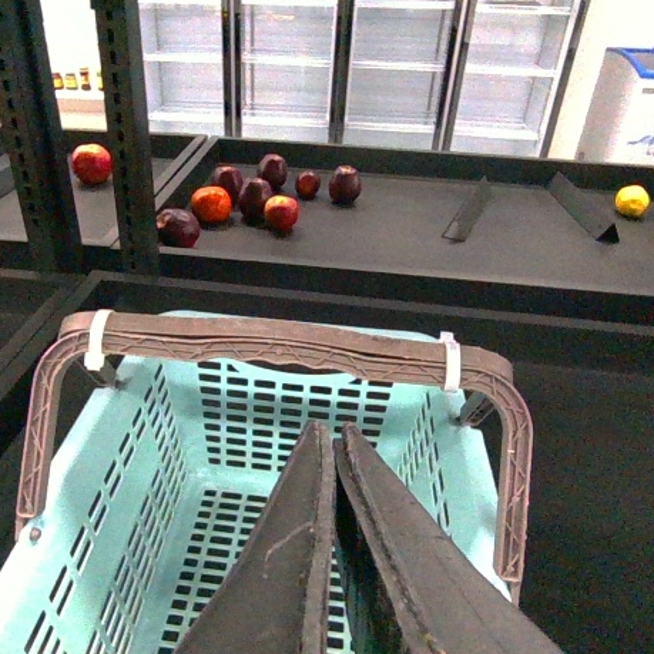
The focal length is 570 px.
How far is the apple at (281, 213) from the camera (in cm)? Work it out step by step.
Physical size ≈ 7.6 cm
Edge pixels: (281, 195), (281, 231)
Apparent size = 231 - 195 = 36 px
Depth = focal length * physical size / apparent size = 570 * 7.6 / 36 = 120.3 cm
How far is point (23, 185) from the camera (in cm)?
81.9
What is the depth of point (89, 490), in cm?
38.9
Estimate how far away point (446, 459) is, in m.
0.41
